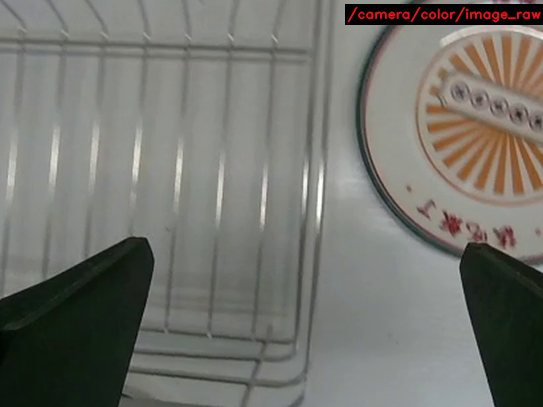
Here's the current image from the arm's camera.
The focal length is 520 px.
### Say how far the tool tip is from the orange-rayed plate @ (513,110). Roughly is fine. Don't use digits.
twenty-six centimetres

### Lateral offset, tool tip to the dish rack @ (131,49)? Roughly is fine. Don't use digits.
thirteen centimetres to the left

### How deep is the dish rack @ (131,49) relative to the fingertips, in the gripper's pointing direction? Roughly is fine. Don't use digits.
twenty-four centimetres

